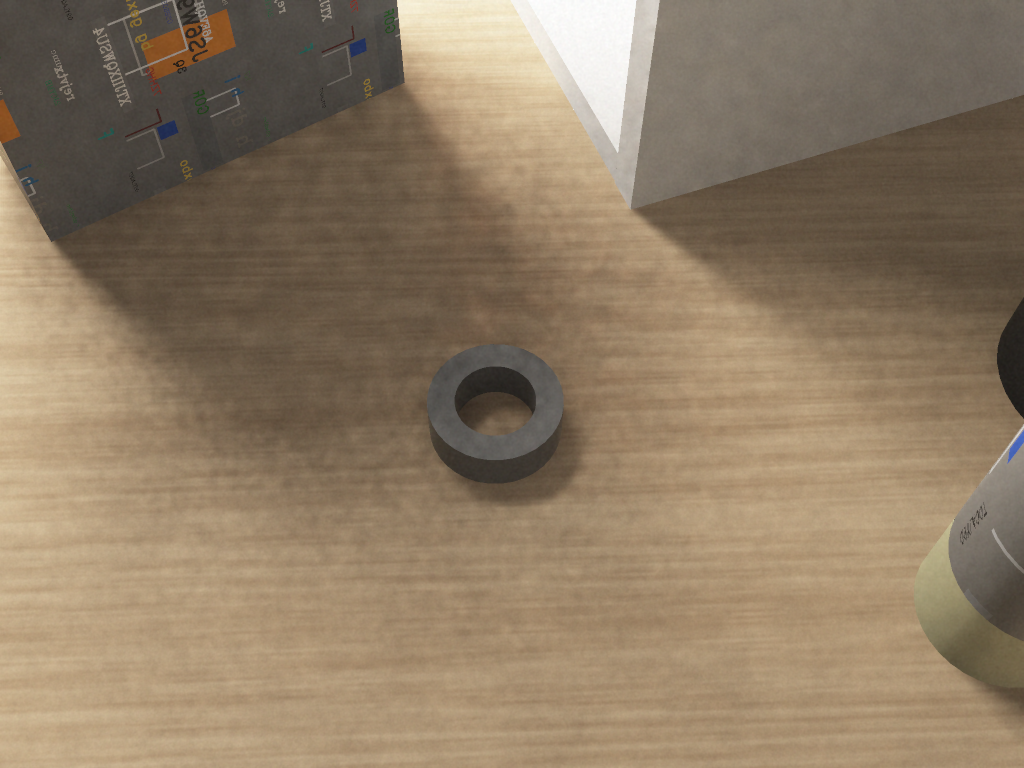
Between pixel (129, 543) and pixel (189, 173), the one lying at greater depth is pixel (189, 173).
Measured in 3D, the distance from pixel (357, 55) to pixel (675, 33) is 16.6 centimetres.
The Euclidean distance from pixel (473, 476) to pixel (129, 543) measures 13.3 centimetres.
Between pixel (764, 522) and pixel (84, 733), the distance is 25.8 centimetres.
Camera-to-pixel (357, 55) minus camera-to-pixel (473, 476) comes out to 9.1 centimetres.
